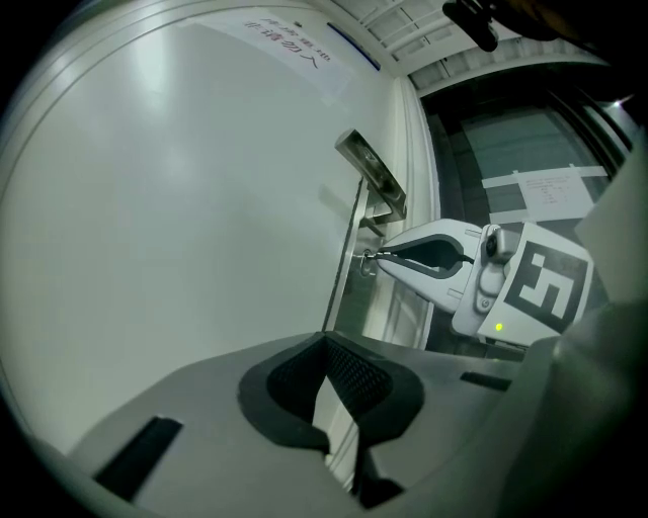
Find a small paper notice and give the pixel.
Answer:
(294, 46)

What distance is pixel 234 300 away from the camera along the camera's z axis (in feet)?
0.393

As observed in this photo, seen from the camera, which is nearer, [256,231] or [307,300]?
[256,231]

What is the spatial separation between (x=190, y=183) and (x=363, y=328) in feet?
0.863

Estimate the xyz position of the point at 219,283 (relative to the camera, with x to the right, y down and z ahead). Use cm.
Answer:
(-9.0, 2.2, 11.3)

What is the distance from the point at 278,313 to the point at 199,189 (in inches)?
5.33

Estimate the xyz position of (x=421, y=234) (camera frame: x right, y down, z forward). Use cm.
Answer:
(10.2, -2.5, 14.7)

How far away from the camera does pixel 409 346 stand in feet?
0.759

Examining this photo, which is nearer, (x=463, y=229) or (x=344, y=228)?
(x=463, y=229)

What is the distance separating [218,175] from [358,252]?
7.09 inches

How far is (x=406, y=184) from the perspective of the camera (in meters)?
0.268

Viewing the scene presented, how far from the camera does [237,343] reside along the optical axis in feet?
0.387

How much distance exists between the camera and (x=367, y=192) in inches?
8.47

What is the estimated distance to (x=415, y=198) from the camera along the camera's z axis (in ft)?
0.905

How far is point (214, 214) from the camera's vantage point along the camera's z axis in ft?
0.364

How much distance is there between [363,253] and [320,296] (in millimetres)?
84

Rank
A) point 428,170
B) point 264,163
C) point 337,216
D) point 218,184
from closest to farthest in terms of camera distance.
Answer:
point 218,184 < point 264,163 < point 337,216 < point 428,170

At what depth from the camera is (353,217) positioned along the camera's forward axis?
0.207m
